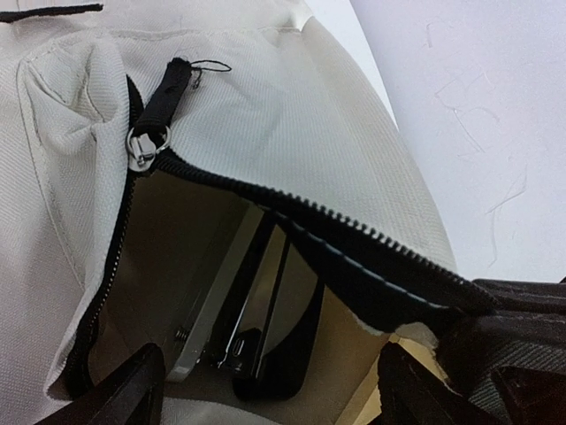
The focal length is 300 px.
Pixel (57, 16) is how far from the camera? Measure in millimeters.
About 82 mm from the camera.

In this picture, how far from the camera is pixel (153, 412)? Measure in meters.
I'd estimate 0.076 m.

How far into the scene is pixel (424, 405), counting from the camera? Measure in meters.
About 0.059 m from the camera.

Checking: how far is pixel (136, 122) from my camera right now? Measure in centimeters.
That's 7.6 cm.

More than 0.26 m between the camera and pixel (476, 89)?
Yes

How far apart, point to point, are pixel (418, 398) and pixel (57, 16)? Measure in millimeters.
About 181 mm.

